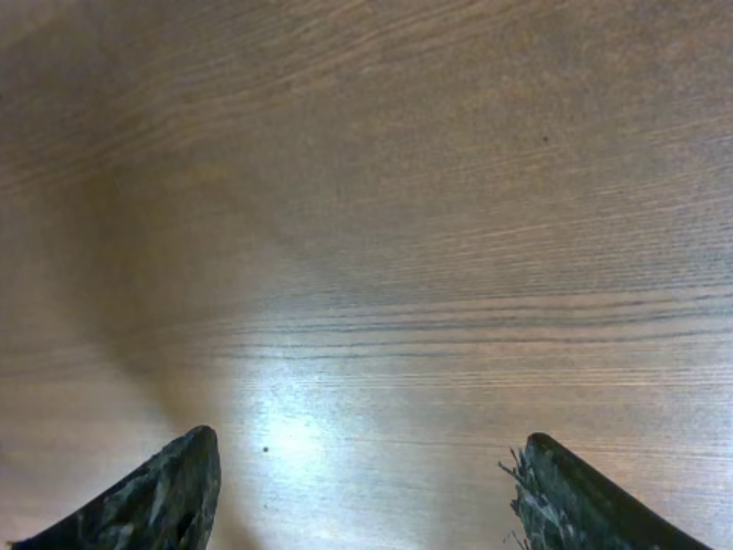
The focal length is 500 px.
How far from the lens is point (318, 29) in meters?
0.27

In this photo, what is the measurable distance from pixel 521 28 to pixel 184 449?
0.756 feet

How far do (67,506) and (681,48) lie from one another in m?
0.73

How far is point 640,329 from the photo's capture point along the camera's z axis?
10.04 inches

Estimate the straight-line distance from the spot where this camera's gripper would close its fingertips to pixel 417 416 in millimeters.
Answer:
249

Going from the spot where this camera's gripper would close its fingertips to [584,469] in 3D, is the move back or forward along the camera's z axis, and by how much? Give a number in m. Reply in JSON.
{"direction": "back", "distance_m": 0.020}

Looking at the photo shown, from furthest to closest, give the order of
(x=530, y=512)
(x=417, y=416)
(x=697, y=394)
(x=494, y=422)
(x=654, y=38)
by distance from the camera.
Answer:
(x=417, y=416) → (x=494, y=422) → (x=697, y=394) → (x=654, y=38) → (x=530, y=512)

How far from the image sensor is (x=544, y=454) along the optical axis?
0.271ft

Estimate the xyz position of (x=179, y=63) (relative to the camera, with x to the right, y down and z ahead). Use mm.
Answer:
(-118, -133, 312)

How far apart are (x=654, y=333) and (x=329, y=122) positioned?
0.21m

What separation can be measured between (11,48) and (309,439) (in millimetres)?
368

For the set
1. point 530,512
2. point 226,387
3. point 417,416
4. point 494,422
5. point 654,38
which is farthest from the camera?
point 226,387

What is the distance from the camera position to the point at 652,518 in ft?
0.20

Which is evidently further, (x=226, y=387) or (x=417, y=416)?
(x=226, y=387)

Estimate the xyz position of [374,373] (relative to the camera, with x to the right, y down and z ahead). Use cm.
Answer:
(0.6, 6.7, 33.6)

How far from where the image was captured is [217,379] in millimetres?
404

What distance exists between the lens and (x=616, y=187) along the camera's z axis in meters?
0.24

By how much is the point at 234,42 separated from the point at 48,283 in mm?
303

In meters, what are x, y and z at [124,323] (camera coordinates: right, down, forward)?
(-0.207, 0.041, 0.427)

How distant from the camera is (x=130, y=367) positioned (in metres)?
0.45

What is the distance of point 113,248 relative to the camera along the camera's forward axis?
1.308ft

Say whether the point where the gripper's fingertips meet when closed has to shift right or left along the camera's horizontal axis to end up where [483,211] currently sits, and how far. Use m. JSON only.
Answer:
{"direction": "right", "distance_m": 0.062}

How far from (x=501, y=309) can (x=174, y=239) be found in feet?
0.79

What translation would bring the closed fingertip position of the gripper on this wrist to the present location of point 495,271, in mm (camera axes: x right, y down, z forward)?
(71, -37, 181)

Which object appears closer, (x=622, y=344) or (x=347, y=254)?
(x=622, y=344)

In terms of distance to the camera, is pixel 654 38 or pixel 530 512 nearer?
pixel 530 512

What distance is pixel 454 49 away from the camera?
24.4 centimetres
